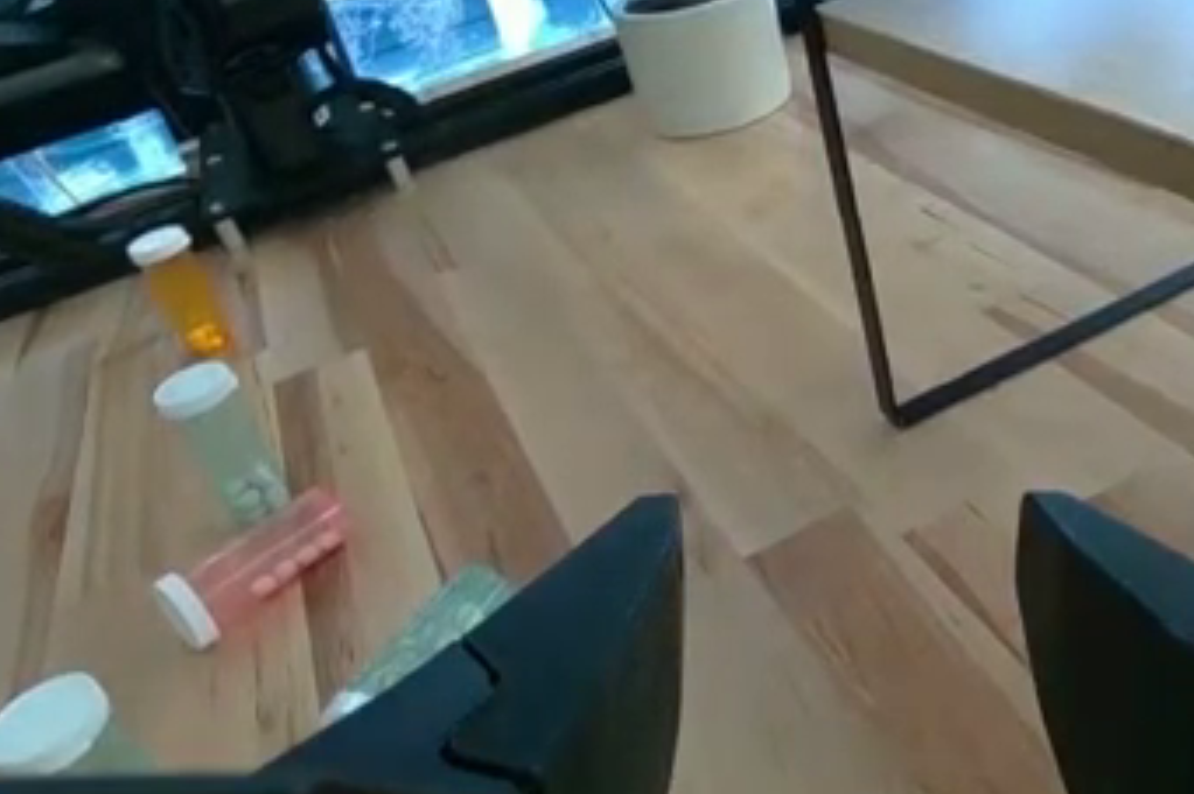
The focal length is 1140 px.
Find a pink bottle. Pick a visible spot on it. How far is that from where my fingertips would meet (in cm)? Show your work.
Where the fingertips would meet: at (872, 541), depth: about 10.9 cm
Pink bottle: at (204, 599), depth: about 36.6 cm
Ahead = object depth - fingertip depth = 36.6 - 10.9 = 25.7 cm
Right of the fingertips: about -19.2 cm
Down from the fingertips: about 6.3 cm
Total distance = sqrt(ahead^2 + right^2 + down^2) = sqrt(25.7^2 + (-19.2)^2 + 6.3^2) = 32.7 cm
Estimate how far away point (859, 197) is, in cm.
55.2
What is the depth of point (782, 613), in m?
0.328
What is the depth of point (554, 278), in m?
0.550
